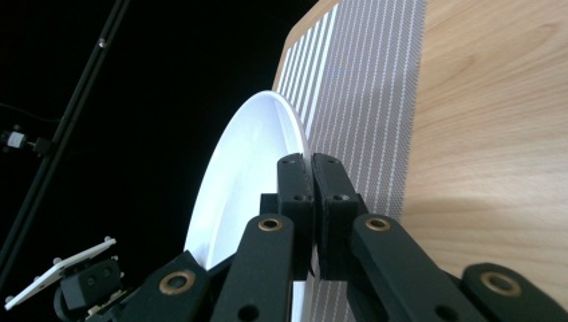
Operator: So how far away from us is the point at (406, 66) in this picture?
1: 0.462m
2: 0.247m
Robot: 2
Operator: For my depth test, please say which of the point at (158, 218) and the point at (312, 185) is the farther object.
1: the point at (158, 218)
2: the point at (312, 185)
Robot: 1
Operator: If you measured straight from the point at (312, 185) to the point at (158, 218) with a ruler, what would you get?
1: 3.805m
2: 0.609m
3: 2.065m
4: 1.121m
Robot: 4
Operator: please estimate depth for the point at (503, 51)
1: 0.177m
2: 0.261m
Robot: 1
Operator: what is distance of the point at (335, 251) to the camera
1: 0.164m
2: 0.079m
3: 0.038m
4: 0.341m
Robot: 2
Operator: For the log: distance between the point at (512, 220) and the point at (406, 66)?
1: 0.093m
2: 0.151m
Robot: 2
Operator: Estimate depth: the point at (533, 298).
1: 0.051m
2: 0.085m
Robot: 1
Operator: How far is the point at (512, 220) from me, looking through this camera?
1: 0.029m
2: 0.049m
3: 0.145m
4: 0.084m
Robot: 3
